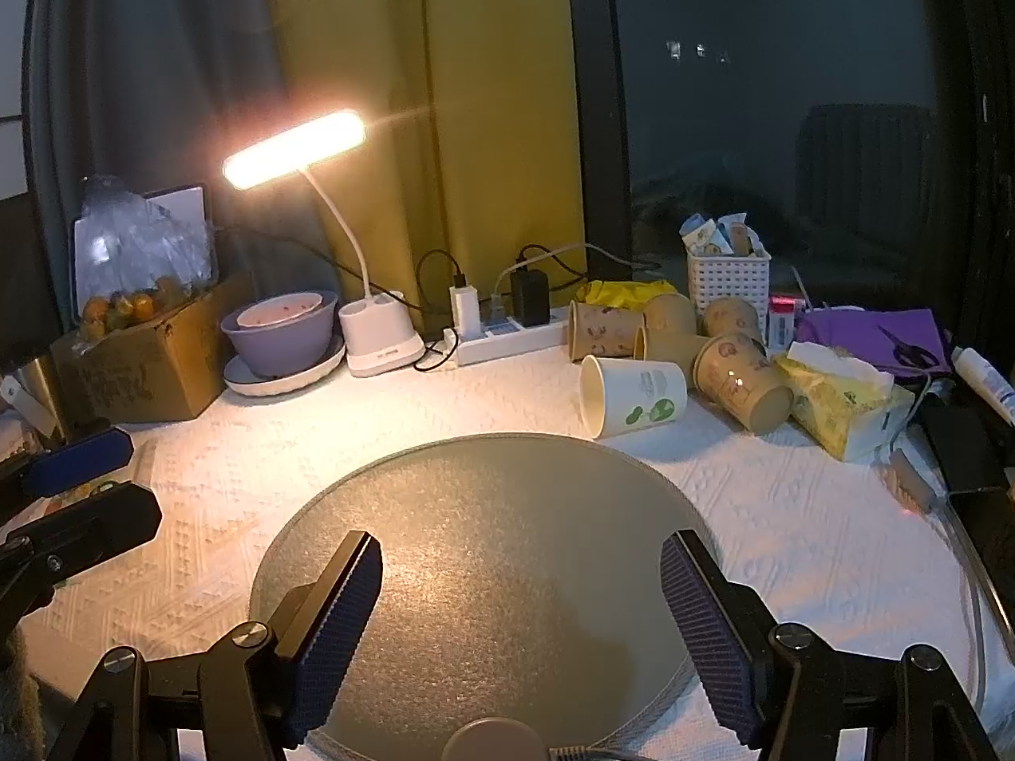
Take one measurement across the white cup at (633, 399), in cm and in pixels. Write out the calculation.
Physical size ≈ 6.2 cm
Opposite edges: (633, 360), (633, 431)
Apparent size = 431 - 360 = 71 px
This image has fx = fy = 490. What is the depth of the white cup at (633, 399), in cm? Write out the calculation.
Distance from the camera = focal length * physical size / apparent size = 490 * 6.2 / 71 = 42.8 cm
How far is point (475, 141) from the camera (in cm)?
54.3
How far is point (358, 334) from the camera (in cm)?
62.0
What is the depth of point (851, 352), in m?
0.460
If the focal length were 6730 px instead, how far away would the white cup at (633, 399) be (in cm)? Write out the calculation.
Distance from the camera = focal length * physical size / apparent size = 6730 * 6.2 / 71 = 587.7 cm
